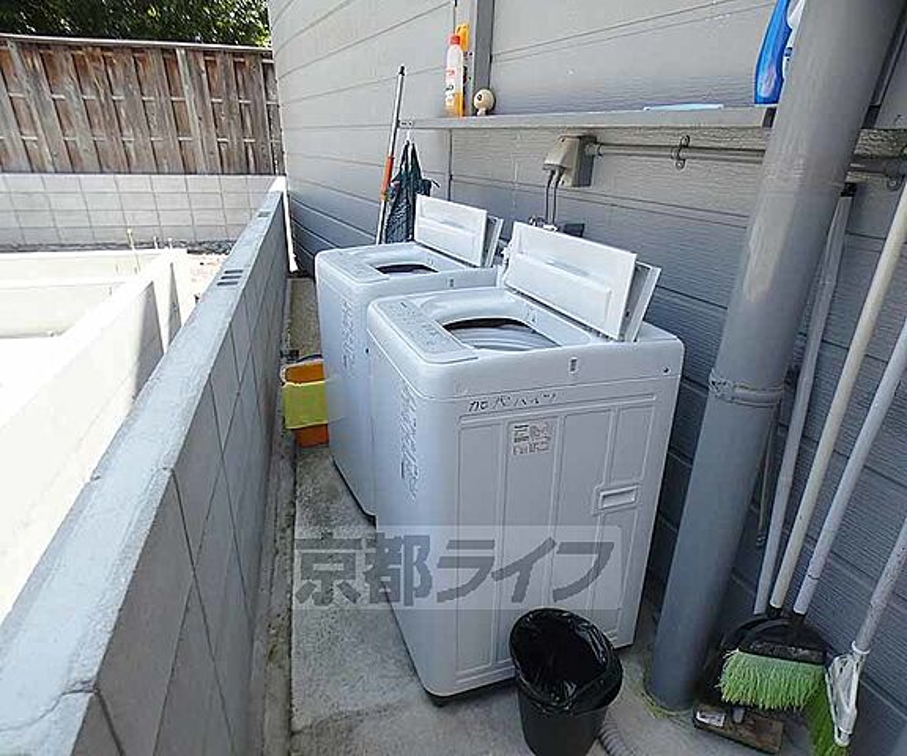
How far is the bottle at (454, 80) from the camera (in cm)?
192.0
